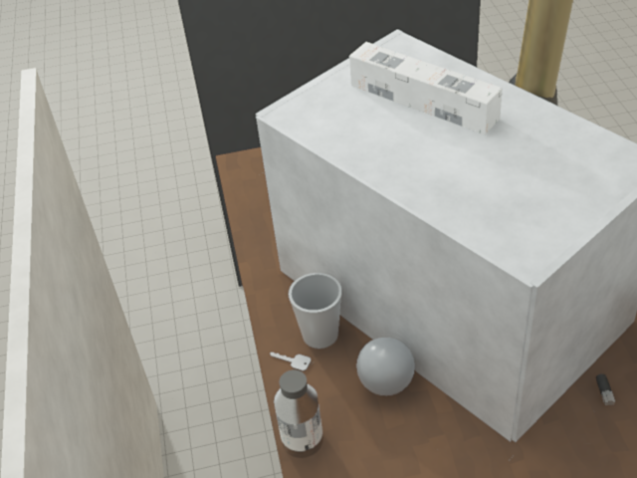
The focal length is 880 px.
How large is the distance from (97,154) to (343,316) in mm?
1508

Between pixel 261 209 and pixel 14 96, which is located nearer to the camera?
pixel 261 209

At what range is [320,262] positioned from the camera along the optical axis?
3.734 ft

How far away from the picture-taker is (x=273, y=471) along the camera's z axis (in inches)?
68.00

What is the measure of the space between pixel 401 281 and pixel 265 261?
0.306 metres

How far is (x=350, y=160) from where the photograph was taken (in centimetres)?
98.7

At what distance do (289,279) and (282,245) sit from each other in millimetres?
59

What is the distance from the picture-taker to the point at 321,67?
171.8 centimetres

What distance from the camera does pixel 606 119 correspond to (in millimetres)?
2426

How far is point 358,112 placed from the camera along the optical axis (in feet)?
3.449

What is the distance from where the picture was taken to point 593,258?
90.4cm

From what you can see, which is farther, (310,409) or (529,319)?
(310,409)

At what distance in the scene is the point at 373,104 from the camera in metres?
1.060

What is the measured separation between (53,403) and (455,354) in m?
0.449

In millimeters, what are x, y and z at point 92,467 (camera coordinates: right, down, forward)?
(-279, 282, 1098)

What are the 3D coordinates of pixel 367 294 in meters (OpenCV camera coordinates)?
(0.061, 0.068, 1.089)

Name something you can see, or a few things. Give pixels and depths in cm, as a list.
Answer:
- ball (385,365): 103.4 cm
- key (296,361): 112.5 cm
- plug (605,389): 104.3 cm
